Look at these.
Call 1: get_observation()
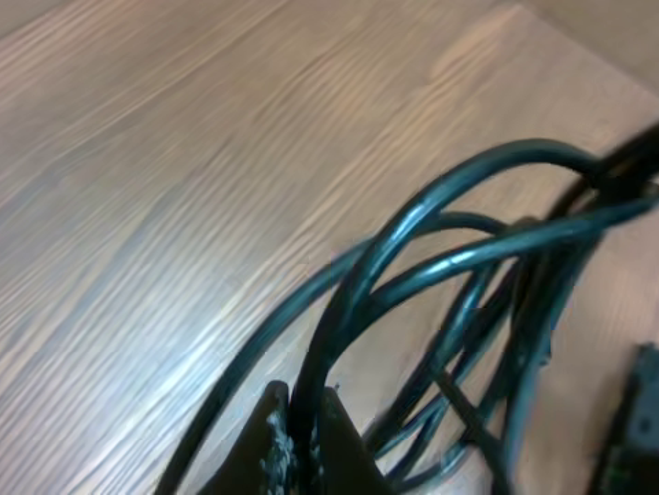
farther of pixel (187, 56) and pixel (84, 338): Pixel (187, 56)
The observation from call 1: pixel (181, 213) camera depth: 43cm
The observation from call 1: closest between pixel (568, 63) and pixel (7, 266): Pixel (7, 266)
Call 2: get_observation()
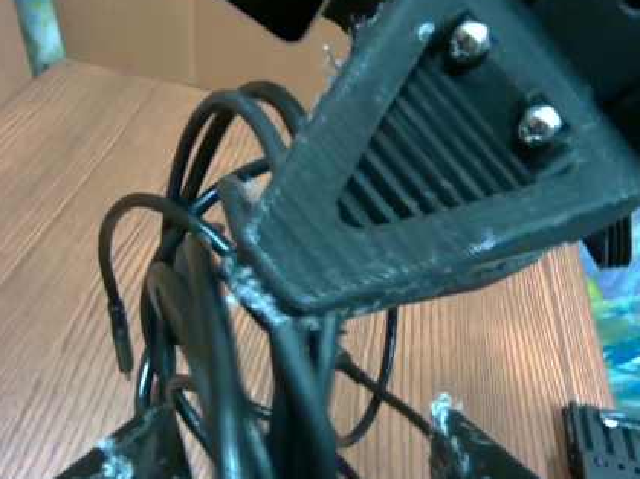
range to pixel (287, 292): 7cm
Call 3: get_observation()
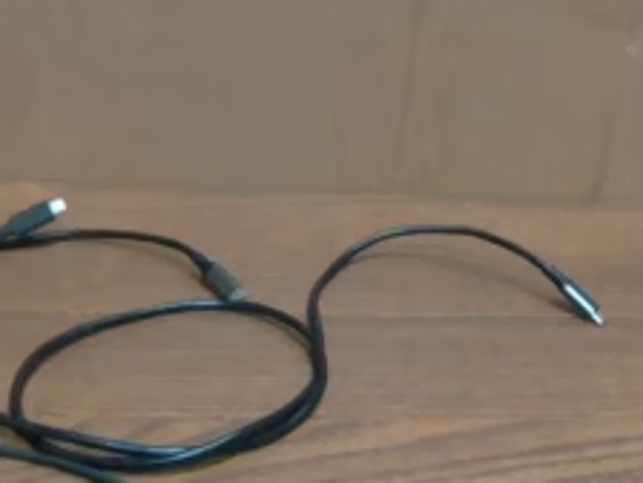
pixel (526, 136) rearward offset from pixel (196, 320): 17cm
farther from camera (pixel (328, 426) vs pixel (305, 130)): Pixel (305, 130)
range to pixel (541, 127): 64cm
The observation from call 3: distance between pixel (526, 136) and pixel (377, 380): 27cm
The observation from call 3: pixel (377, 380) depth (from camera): 43cm
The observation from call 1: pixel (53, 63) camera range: 46cm
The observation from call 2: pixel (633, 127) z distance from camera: 9cm
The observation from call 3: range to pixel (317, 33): 59cm
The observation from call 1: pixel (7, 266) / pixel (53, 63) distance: 23cm
